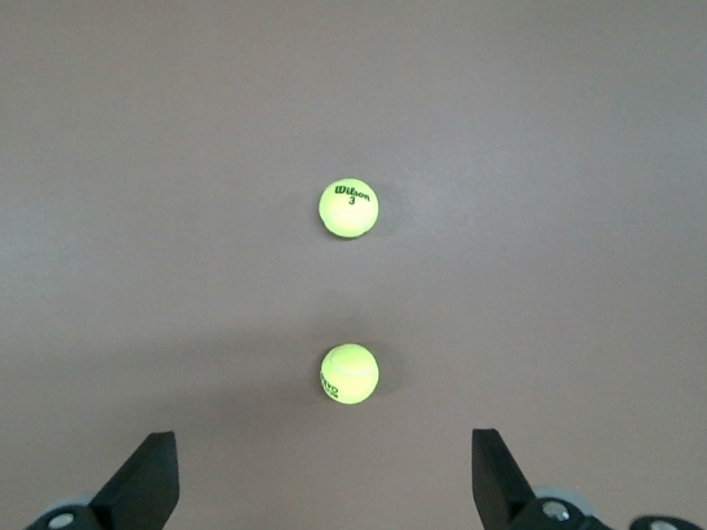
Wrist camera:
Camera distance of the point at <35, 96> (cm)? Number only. 61.1
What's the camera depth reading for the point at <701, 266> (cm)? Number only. 61.0
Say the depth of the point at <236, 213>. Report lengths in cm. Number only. 61.2
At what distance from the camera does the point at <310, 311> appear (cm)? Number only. 61.3
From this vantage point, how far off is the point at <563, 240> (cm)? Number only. 61.0
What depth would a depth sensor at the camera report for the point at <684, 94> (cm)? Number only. 60.6
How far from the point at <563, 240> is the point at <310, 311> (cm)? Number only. 32.3
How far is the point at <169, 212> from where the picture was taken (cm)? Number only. 61.2
